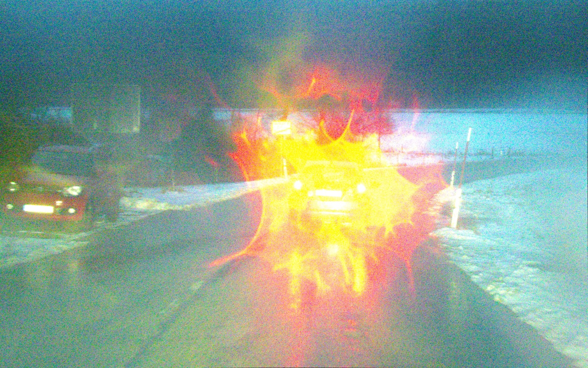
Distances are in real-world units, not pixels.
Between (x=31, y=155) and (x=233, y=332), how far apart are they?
13.2 metres

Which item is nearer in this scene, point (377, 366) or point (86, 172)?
point (377, 366)

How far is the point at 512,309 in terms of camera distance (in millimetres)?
11749

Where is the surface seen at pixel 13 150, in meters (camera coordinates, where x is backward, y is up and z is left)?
(-19.92, 0.56, 5.28)

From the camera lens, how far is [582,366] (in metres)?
8.13

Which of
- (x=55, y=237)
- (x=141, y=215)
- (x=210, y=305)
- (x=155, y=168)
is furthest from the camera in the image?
(x=155, y=168)

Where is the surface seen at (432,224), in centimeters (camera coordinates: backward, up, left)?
(-2396, -101, -322)

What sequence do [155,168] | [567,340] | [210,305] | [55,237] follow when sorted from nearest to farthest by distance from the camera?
[567,340] → [210,305] → [55,237] → [155,168]

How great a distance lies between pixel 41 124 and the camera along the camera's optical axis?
73.6 feet

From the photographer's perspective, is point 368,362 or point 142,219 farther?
point 142,219

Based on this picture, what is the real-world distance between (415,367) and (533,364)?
92 centimetres

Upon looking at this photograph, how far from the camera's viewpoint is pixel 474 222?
23.9 metres

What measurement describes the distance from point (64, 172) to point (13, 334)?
11014mm

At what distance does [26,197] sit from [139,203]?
7.87 meters

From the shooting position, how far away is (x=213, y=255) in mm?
15951

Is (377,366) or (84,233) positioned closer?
(377,366)

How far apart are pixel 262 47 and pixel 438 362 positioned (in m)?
41.3

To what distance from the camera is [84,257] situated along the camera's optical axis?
19335mm

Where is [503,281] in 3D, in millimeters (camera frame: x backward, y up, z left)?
(-13943, -1337, -2814)

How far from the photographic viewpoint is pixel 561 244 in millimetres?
22268

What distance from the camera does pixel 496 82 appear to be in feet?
77.6

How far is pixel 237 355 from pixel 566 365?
8.46 ft

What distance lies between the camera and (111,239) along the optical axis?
1854 cm
